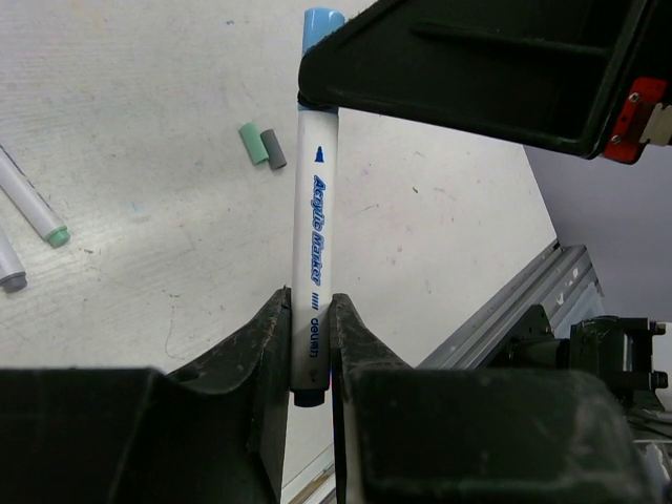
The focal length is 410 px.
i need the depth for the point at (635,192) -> 581 mm
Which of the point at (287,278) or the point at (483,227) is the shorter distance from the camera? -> The point at (287,278)
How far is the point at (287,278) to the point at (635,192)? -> 547 mm
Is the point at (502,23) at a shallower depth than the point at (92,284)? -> Yes
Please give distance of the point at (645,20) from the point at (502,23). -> 31 mm
